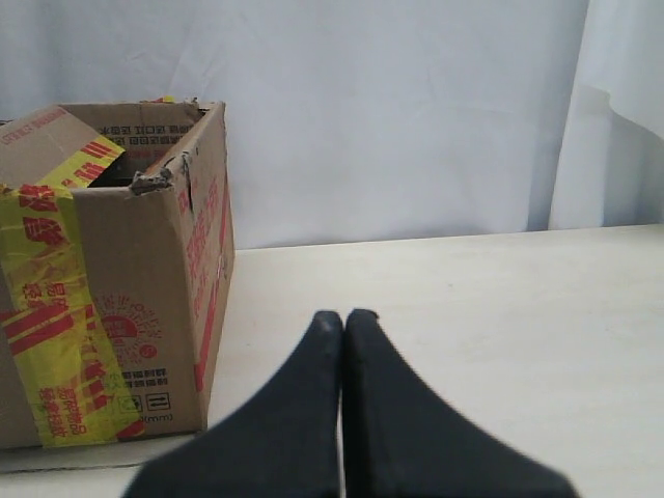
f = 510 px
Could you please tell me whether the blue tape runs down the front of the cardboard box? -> The tape running down the front of the box is yellow and red, not blue.
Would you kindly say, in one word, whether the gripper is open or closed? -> Closed
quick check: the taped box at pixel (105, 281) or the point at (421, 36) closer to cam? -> The taped box at pixel (105, 281), by the look of it.
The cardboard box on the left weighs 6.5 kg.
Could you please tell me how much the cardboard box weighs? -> The cardboard box weighs 6.5 kg.
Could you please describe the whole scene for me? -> A brown cardboard box with printed markings and yellow and red tape stands on the left of a pale, mostly empty surface. Behind it is a plain whitish backdrop, and the dark gripper reaches in from the bottom of the view.
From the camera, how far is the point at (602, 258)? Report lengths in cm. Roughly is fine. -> Roughly 66cm.
